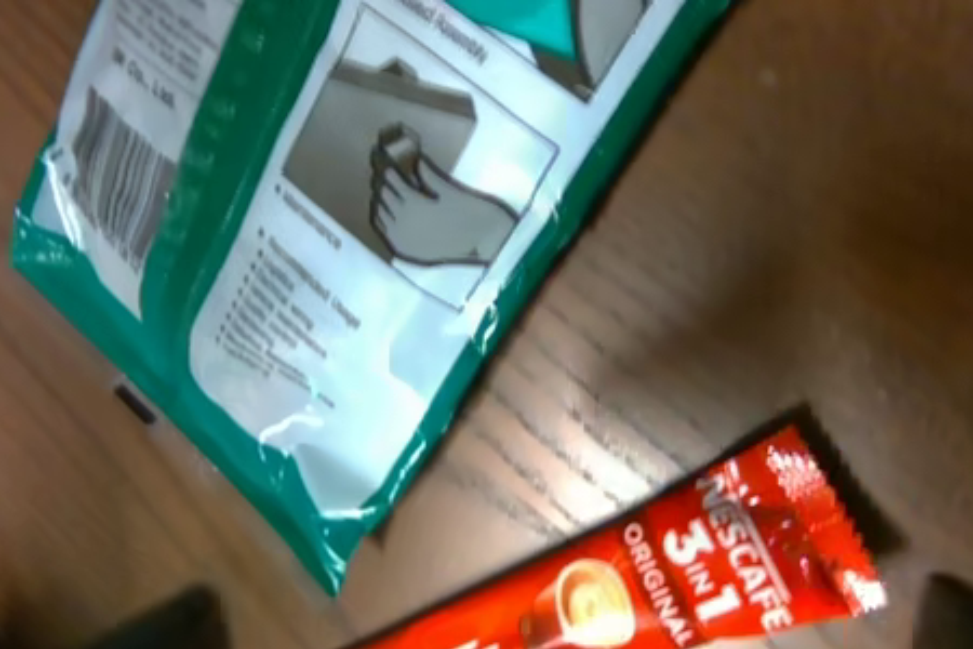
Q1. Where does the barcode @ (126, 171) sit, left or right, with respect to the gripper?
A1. Left, no doubt.

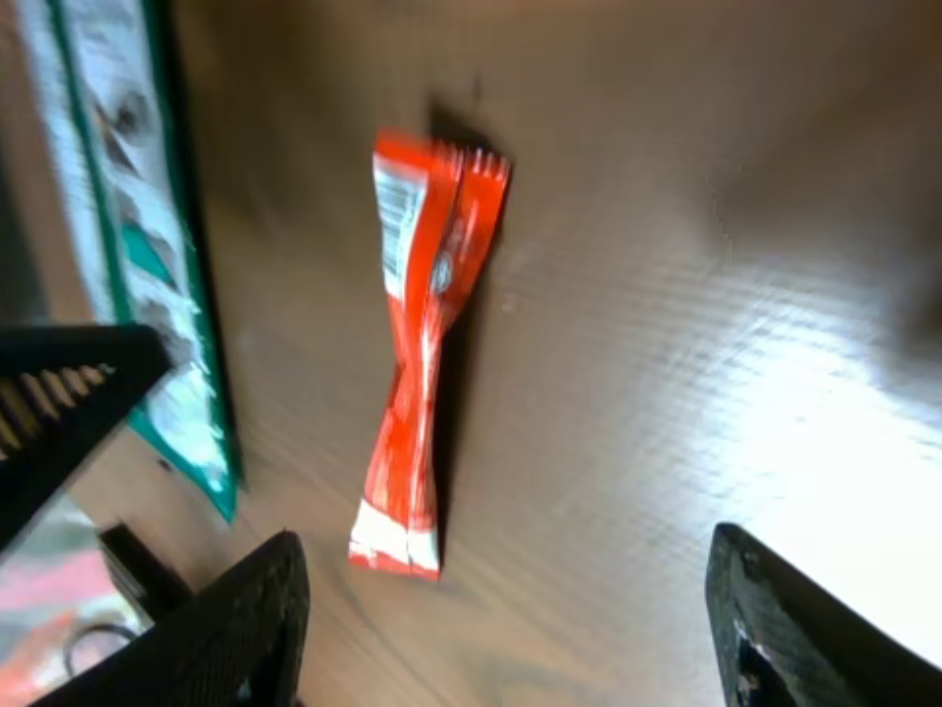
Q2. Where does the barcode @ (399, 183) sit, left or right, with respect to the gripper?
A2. Left, no doubt.

